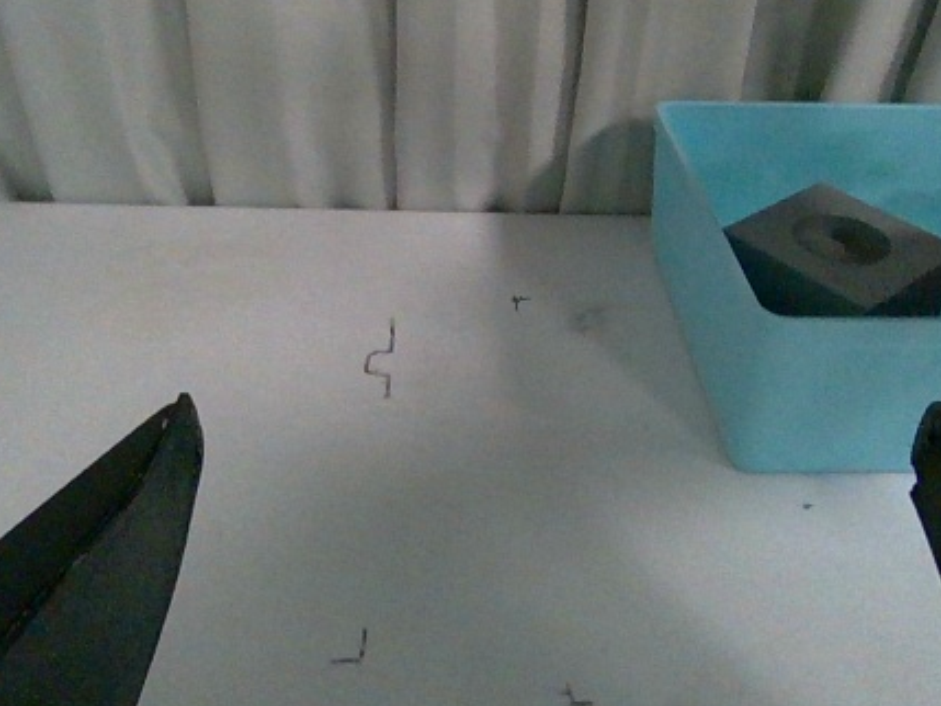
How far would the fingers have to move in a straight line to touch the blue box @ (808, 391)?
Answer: 33.5 centimeters
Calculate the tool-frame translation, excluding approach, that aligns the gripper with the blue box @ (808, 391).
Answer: 15.0 centimeters to the right / 19.4 centimeters down
